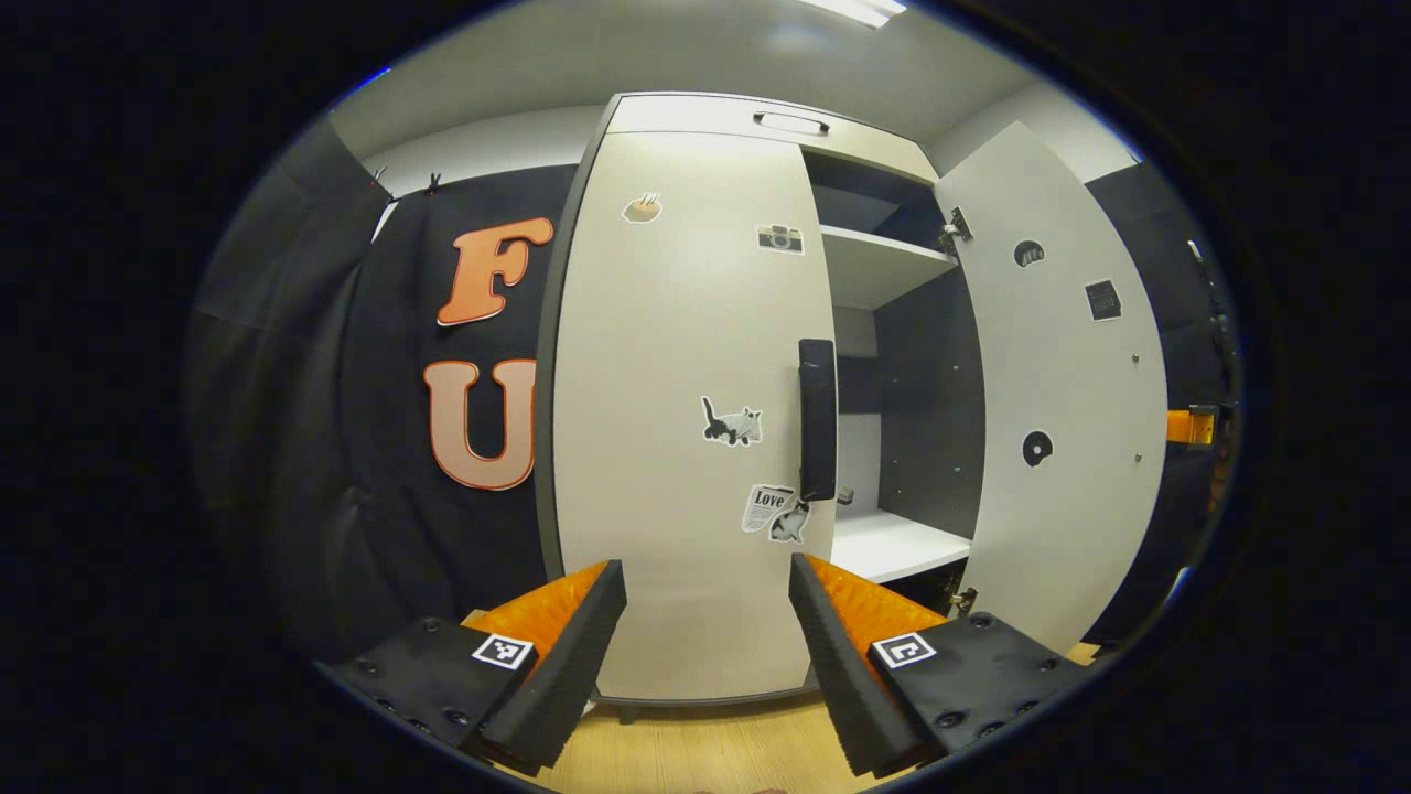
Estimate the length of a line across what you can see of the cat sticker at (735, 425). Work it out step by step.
Real span ≈ 5.0 cm
Edges: (705, 418), (762, 431)
Apparent span = √((762 - 705)² + (431 - 418)²) = 58 px
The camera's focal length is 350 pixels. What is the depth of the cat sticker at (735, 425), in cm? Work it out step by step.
Distance = focal length × real span / apparent span = 350 × 5.0 / 58 = 30.2 cm
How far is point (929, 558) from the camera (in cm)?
33.7
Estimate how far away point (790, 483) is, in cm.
29.5
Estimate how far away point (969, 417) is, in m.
0.386
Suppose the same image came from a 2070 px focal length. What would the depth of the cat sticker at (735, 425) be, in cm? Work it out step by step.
Distance = focal length × real span / apparent span = 2070 × 5.0 / 58 = 178.4 cm
